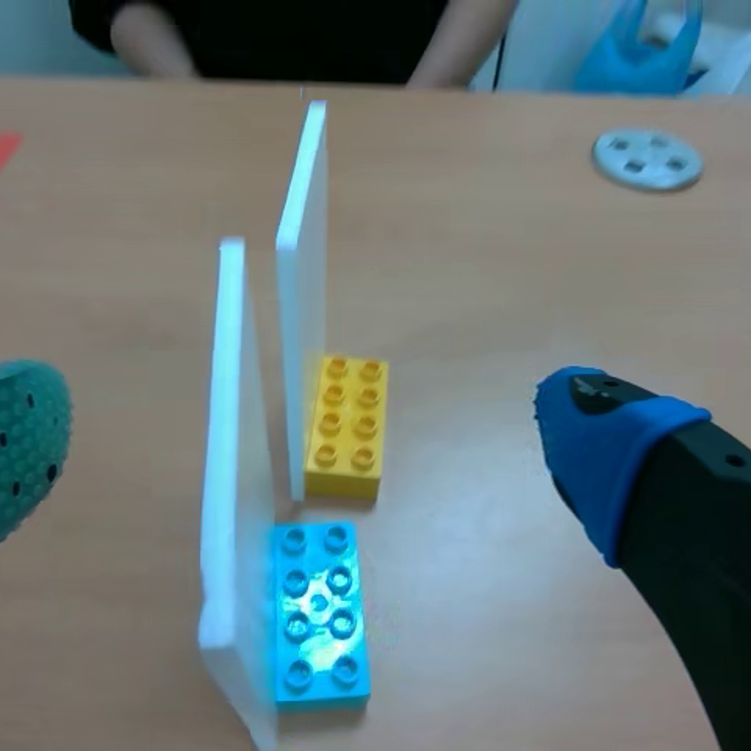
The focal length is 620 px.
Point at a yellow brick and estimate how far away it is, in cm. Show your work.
Position in the image: (344, 426)
Opposite edges: (341, 497), (352, 358)
Span in pixels = √((352 - 341)² + (497 - 358)²) = 139 px
Physical span ≈ 6.6 cm
Depth = focal length · physical span / span in pixels = 620 · 6.6 / 139 = 29.4 cm
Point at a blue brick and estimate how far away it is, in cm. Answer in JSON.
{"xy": [316, 610], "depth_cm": 22.7}
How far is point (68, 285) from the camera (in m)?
0.361
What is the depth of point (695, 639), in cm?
8.0
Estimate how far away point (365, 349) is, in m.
0.339
